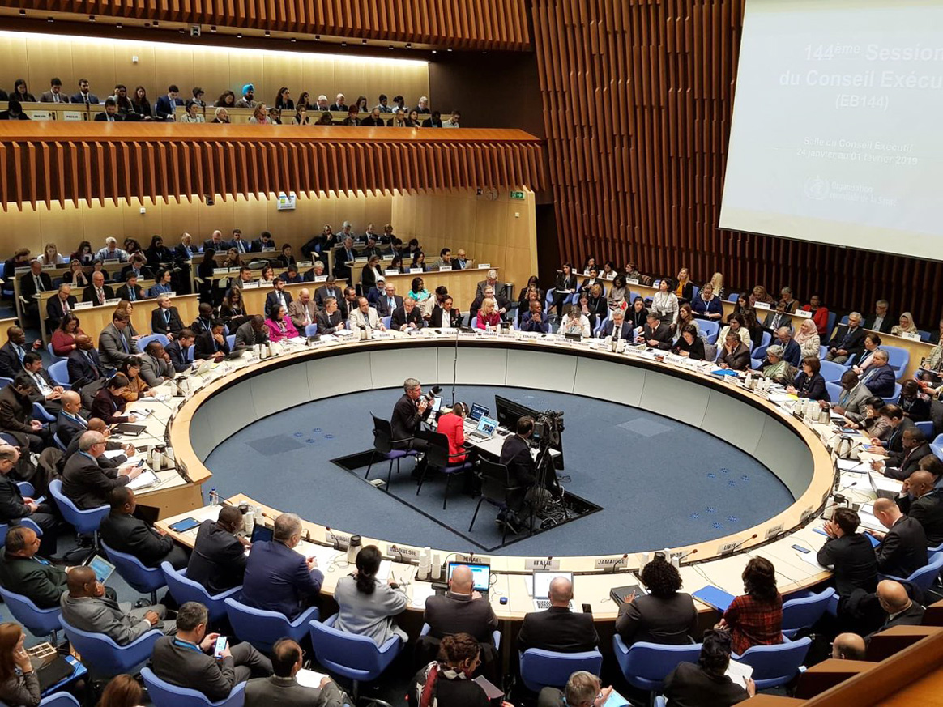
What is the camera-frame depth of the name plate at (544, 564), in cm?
521.1
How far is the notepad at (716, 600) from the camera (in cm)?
485.5
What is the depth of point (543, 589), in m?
4.980
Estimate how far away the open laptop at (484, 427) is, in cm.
813.3
